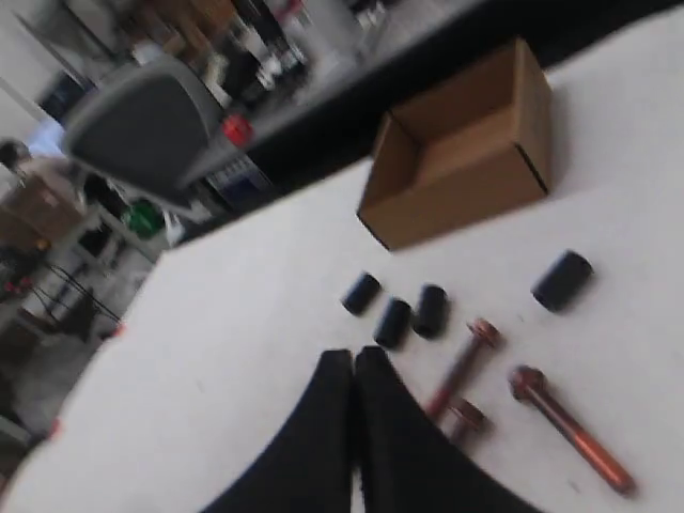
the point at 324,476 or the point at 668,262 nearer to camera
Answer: The point at 324,476
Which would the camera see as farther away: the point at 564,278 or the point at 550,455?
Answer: The point at 564,278
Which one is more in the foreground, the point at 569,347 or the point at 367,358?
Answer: The point at 367,358
